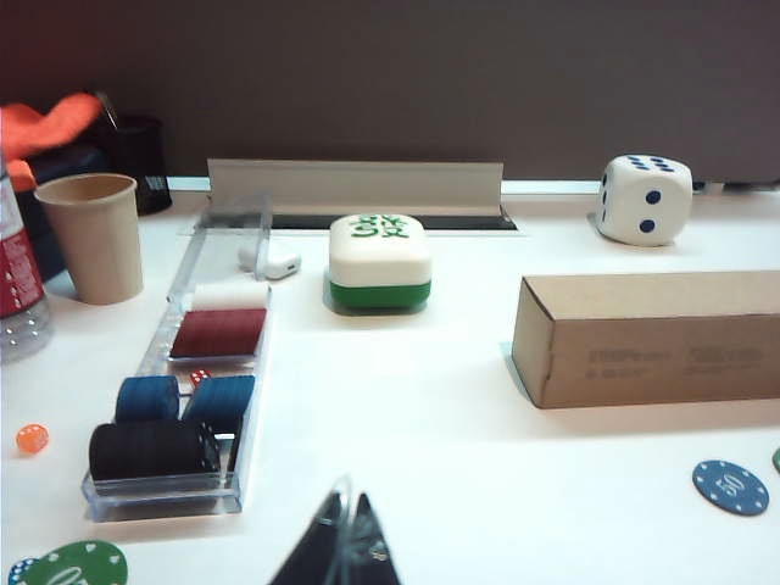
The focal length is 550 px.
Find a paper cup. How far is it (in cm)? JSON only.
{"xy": [92, 235], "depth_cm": 43.4}
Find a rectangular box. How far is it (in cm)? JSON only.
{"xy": [657, 336], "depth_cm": 35.0}
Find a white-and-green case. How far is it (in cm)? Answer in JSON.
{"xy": [379, 261], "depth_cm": 44.2}
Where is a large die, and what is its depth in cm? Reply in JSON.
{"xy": [645, 198], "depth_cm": 59.0}
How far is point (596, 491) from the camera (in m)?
0.306
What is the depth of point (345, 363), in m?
0.404
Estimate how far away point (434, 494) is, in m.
0.301
